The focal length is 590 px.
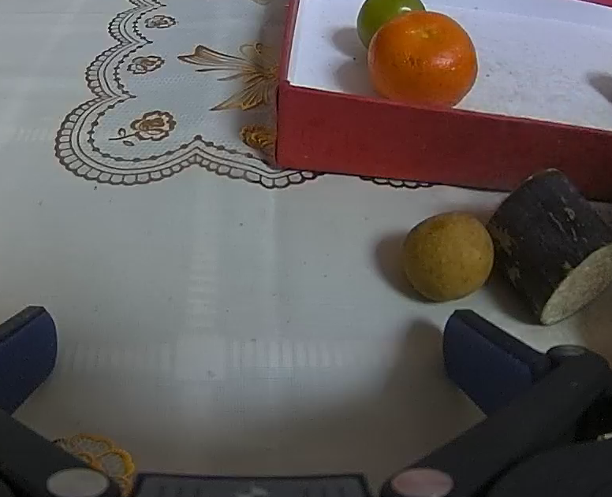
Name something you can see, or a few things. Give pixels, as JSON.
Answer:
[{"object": "small green fruit", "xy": [389, 13]}]

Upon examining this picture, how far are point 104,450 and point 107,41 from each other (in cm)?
22.4

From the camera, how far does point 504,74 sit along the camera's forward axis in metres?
0.275

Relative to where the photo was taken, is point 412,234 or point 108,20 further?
point 108,20

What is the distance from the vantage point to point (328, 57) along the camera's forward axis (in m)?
0.275

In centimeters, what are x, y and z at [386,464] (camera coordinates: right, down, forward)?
(2.0, 5.2, 13.4)

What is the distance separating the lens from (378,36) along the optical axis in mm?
228

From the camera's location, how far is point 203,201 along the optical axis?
19.7 centimetres

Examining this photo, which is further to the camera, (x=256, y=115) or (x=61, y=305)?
(x=256, y=115)

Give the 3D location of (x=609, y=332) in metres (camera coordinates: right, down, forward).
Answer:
(0.094, 0.028, 0.165)

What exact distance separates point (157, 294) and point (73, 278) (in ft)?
0.088

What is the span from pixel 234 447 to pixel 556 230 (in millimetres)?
104

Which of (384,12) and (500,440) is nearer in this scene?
(500,440)

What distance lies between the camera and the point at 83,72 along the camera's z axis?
0.255 meters

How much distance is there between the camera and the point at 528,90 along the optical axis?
26.7cm

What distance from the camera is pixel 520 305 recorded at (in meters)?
0.171

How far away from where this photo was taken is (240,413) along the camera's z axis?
141 mm

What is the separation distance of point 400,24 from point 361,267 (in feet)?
0.355
